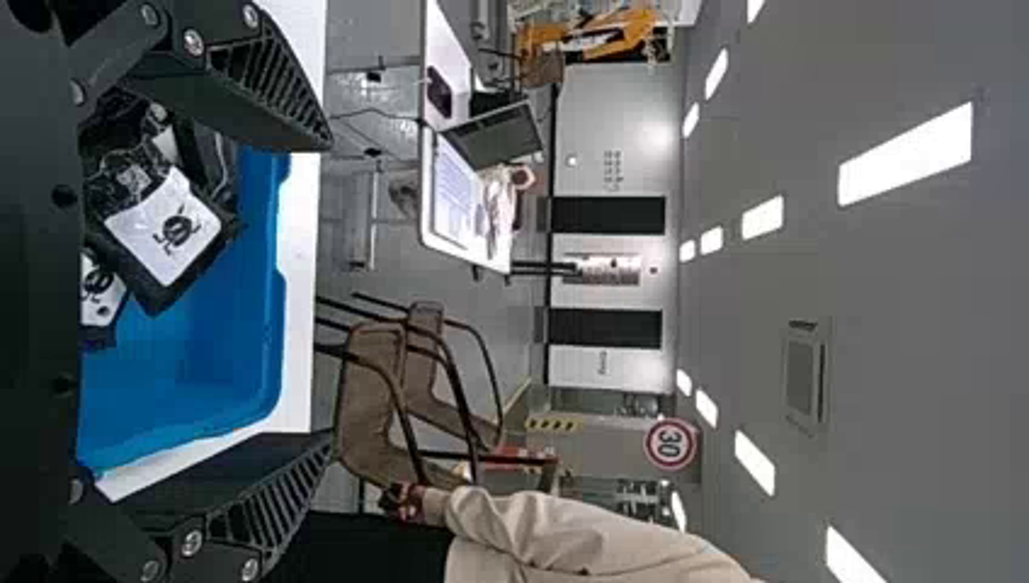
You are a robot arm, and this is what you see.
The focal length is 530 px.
Could a parallel gripper set to 30 centimetres close around the red-rimmed round sign at (671, 445)? No.
Find the distance between the red-rimmed round sign at (671, 445) and the camera. No need to be exact. Spell it out. Four hundred seventy-nine centimetres.
